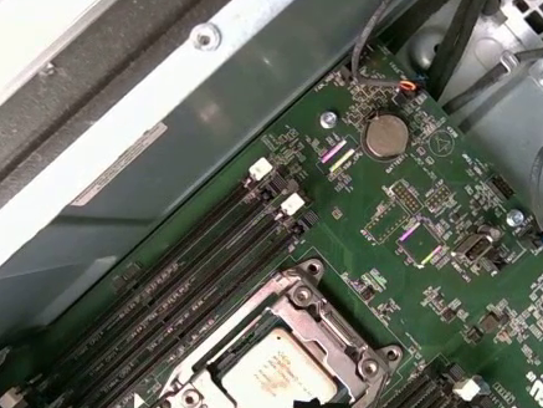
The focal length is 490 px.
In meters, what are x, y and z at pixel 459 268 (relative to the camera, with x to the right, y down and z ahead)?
(0.090, 0.031, 0.230)

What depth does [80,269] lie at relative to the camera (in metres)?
0.200

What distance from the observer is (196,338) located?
0.747 feet

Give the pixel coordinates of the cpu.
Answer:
(270, 378)

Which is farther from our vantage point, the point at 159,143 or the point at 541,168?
the point at 541,168

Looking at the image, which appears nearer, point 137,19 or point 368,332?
point 137,19

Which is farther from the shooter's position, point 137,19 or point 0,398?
point 0,398

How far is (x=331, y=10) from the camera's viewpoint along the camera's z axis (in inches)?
6.22

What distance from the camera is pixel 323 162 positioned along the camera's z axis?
0.231 m

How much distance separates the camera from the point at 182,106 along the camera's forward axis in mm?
124

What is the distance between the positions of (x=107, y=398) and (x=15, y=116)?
7.22 inches

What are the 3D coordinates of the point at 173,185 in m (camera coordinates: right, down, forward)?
(-0.038, -0.007, 0.196)

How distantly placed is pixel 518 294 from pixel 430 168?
7.5 cm

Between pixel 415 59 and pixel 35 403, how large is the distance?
0.243 m

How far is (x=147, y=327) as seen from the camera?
0.745 ft

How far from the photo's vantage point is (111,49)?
0.266ft

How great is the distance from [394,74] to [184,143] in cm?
12.3

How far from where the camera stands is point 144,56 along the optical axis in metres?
0.082
